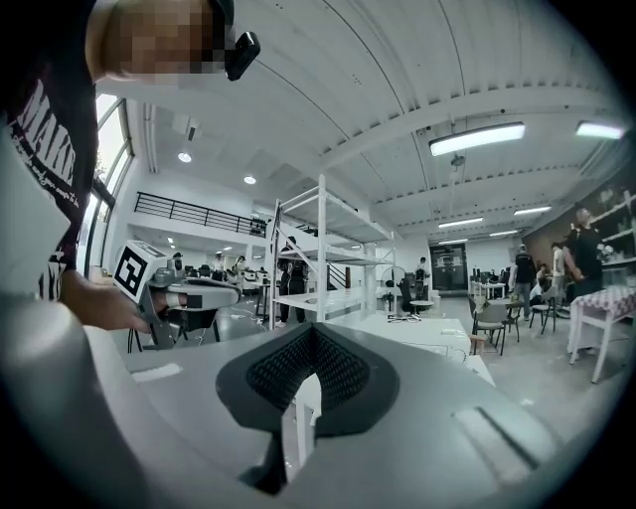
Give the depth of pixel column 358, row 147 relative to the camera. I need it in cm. ~157.0 cm
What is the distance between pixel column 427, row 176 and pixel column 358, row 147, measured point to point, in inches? ~63.8 in
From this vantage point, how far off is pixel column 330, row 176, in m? ~2.137 m
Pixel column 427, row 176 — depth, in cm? ~218.6 cm
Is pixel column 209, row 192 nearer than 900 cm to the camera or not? yes
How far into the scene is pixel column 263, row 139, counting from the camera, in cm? ~149.9 cm
